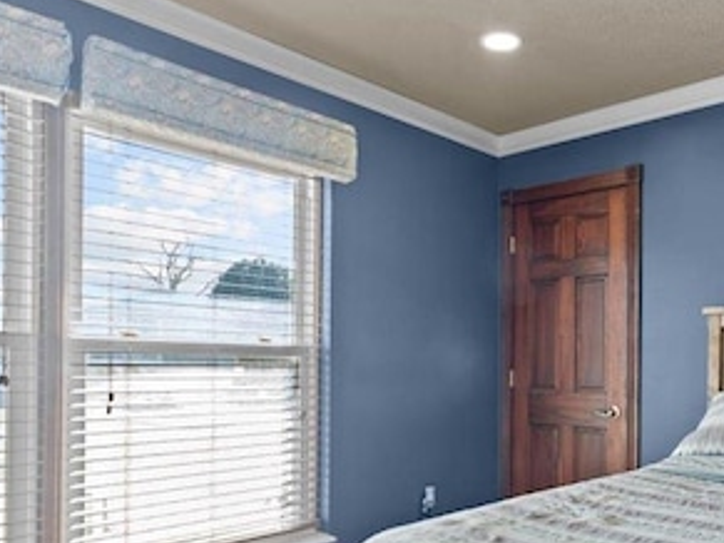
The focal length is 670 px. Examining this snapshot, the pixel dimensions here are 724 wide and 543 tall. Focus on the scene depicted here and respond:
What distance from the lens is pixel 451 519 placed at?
1.50 m

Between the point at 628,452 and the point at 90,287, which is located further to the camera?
the point at 628,452

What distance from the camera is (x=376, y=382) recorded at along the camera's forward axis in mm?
3345

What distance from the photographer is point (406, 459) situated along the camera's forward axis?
3.41m

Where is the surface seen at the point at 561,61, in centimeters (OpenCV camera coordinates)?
(87, -89, 295)

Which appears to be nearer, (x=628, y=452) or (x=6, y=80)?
(x=6, y=80)

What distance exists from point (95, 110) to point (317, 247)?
101 cm

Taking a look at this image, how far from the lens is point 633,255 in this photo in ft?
10.8

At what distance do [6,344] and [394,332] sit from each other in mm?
1621

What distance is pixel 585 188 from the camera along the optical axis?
3535 mm

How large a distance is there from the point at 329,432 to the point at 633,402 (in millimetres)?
1509

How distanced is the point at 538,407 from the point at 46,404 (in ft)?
7.72

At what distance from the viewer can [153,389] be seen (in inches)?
107

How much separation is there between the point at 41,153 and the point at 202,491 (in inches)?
52.2

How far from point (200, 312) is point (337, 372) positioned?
675 millimetres

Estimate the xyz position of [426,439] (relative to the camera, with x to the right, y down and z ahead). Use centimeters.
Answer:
(35, 90, 350)

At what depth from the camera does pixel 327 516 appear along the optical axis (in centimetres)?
306

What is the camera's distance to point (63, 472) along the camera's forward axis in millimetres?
2466

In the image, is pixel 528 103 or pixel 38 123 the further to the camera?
pixel 528 103

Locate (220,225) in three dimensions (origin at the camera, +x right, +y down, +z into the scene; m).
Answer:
(-0.54, -0.16, 2.97)

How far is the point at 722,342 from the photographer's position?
2752mm
